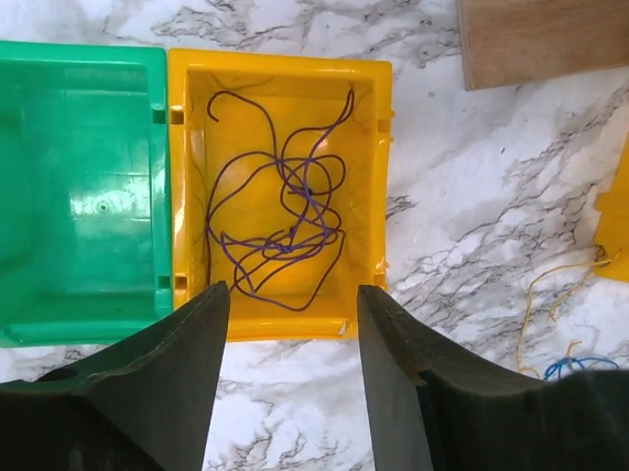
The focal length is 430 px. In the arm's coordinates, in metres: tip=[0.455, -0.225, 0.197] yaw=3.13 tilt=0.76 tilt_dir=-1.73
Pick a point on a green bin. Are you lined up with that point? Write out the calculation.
Green bin: pixel (65, 242)
Where the gripper would land if lowered straight down: (275, 240)
Gap right in the image: about -0.147 m
Gap up in the image: about 0.001 m
Image right, in the arm's axes = (cos(yaw), sin(yaw)) = (cos(3.13), sin(3.13)) = (-1.000, 0.012)
Image up, in the arm's axes = (-sin(yaw), cos(yaw)) = (-0.012, -1.000)
Move = gap right * image right + gap up * image up = -0.147 * (-1.000, 0.012) + 0.001 * (-0.012, -1.000) = (0.147, -0.003) m
New position = tip + move = (0.455, -0.225) + (0.147, -0.003) = (0.602, -0.228) m
Distance to move = sqrt(0.147^2 + (-0.003)^2) = 0.147 m
Lined up (within 0.02 m)? 0.147 >= 0.02, so no
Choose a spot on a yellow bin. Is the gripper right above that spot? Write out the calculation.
Yellow bin: pixel (217, 127)
Where the gripper would land if lowered straight down: (275, 240)
Gap right in the image: about -0.039 m
Gap up in the image: about 0.080 m
Image right, in the arm's axes = (cos(yaw), sin(yaw)) = (cos(3.13), sin(3.13)) = (-1.000, 0.012)
Image up, in the arm's axes = (-sin(yaw), cos(yaw)) = (-0.012, -1.000)
Move = gap right * image right + gap up * image up = -0.039 * (-1.000, 0.012) + 0.080 * (-0.012, -1.000) = (0.038, -0.080) m
New position = tip + move = (0.455, -0.225) + (0.038, -0.080) = (0.493, -0.305) m
Distance to move = sqrt(0.038^2 + (-0.080)^2) = 0.089 m
Lined up (within 0.02 m)? 0.089 >= 0.02, so no
